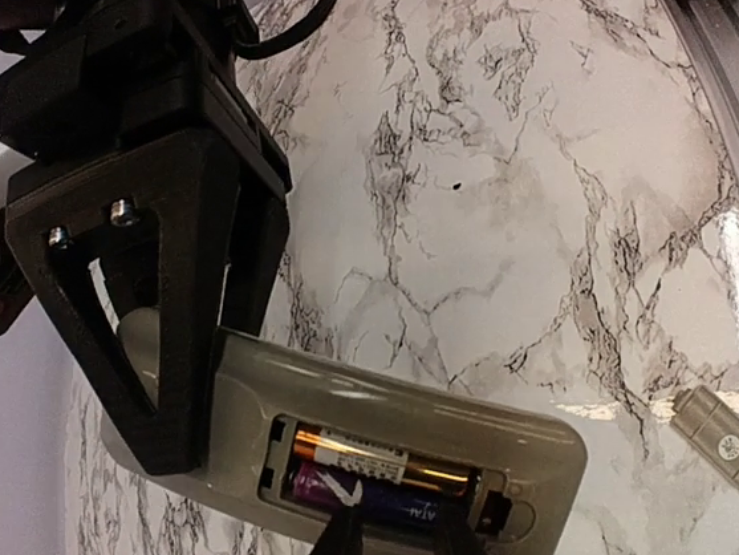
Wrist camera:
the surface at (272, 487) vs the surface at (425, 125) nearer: the surface at (272, 487)
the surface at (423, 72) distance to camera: 30.9 cm
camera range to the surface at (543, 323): 21.1 cm
